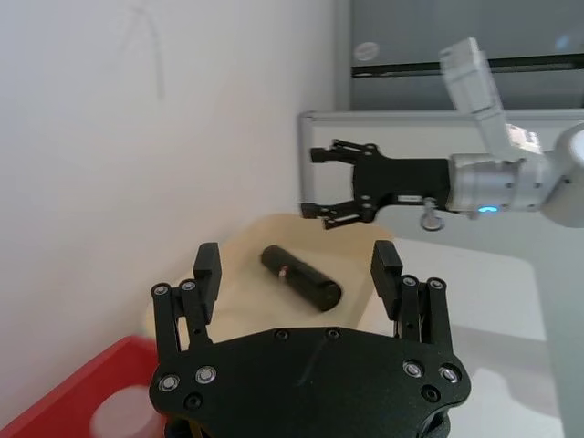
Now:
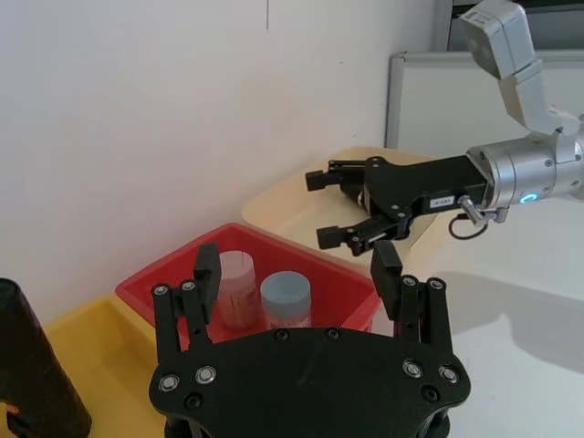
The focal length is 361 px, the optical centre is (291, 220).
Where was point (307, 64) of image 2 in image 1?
[209, 132]
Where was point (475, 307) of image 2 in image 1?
hidden
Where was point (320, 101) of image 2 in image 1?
[228, 170]
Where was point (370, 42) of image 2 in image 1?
[277, 104]
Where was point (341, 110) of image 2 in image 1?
[253, 176]
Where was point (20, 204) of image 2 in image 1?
out of view
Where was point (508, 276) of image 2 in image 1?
hidden
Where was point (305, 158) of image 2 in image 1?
[215, 234]
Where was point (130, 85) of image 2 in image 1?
out of view
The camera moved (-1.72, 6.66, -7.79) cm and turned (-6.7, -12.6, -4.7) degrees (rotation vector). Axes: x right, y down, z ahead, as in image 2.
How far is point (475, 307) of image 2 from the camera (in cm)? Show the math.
Same point in image 1: hidden, so can't triangulate
Depth by eye ≈ 47.7 cm
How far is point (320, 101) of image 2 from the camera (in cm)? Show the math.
Same point in image 1: (228, 170)
Lens distortion: small
Without the rotation = (228, 170) rotated by (6.7, 12.6, 4.7) degrees = (314, 125)
Shift in y = 125 − 101 = 24 px
Pixels from centre = 125 − 220 = -95 px
Depth = (focal length × move down − pixels from centre × move ahead) / shift = (361 × 6.66 − (-95) × (-7.79)) / 24 = (2404.26 − 740.05) / 24 = 1664.21 / 24 = 69.3 cm
